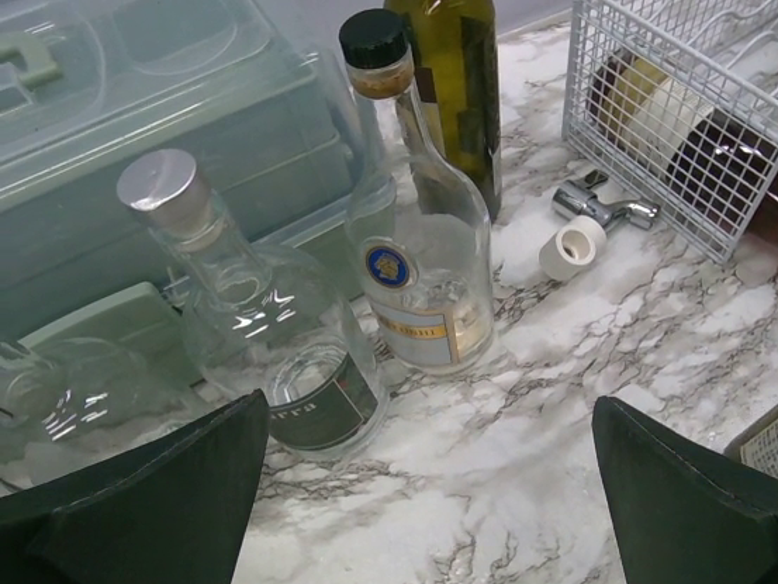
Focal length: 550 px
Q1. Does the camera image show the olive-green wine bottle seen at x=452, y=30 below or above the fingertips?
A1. Above.

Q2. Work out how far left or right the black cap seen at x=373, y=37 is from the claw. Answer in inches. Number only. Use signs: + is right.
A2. -1

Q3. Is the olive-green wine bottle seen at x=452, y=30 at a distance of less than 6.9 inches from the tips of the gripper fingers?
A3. No.

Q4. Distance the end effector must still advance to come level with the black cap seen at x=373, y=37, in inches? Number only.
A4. 6

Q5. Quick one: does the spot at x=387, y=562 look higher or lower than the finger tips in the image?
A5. Lower.

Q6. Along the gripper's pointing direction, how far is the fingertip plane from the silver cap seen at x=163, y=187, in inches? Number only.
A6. 4

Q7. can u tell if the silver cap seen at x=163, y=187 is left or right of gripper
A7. left

